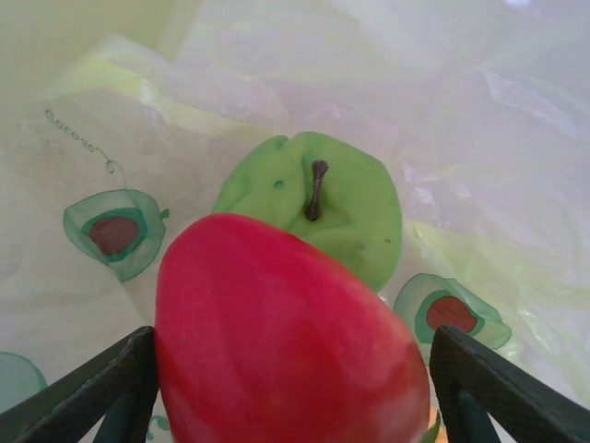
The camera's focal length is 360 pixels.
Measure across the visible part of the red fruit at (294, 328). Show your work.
Physical span: about 6.1 cm
Edge pixels: (155, 328), (407, 328)
Span in pixels = 407 - 155 = 252 px
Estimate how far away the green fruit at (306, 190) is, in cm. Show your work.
Physical span: about 6.1 cm
Edge pixels: (243, 159), (400, 236)
Span in pixels = sqrt((400 - 243)^2 + (236 - 159)^2) = 175 px
Distance from the camera = focal length * physical span / span in pixels = 360 * 6.1 / 175 = 12.5 cm
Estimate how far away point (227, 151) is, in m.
0.17
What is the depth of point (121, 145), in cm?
16.6
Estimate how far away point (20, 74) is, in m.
0.16
